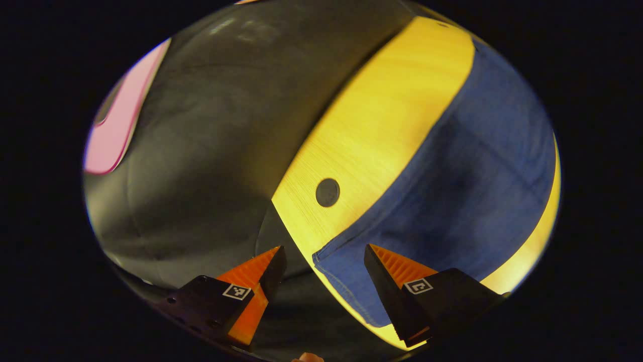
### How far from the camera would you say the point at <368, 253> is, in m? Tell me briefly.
The point at <368, 253> is at a depth of 0.129 meters.

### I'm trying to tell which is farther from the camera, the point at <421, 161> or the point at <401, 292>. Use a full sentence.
Of the point at <421, 161> and the point at <401, 292>, the camera is farther from the point at <421, 161>.

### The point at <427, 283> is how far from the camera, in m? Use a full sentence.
From the viewpoint of this photo, the point at <427, 283> is 0.059 meters away.

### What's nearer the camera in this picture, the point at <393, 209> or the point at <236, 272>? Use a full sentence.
Between the point at <393, 209> and the point at <236, 272>, the one that comes first in depth is the point at <236, 272>.

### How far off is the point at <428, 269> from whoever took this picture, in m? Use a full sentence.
The estimated depth of the point at <428, 269> from the camera is 0.079 meters.

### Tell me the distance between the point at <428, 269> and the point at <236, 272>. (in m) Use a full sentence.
The estimated distance from the point at <236, 272> to the point at <428, 269> is 0.135 meters.

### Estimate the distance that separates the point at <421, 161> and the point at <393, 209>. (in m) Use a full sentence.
The estimated distance from the point at <393, 209> to the point at <421, 161> is 0.071 meters.

